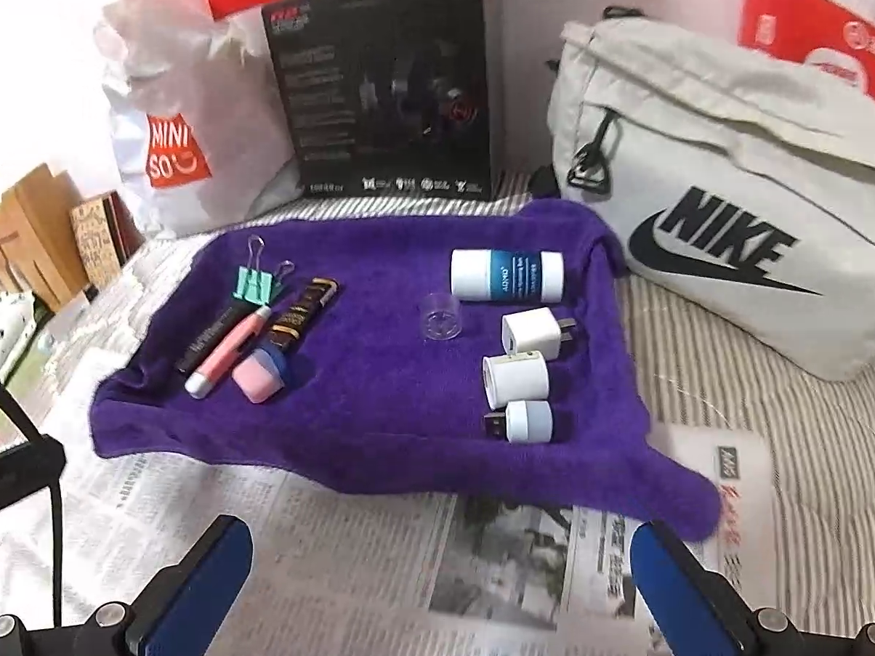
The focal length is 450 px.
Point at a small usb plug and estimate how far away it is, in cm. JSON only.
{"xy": [527, 420], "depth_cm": 22.2}
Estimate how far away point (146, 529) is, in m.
0.223
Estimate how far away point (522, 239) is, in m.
0.326
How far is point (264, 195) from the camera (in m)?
0.433
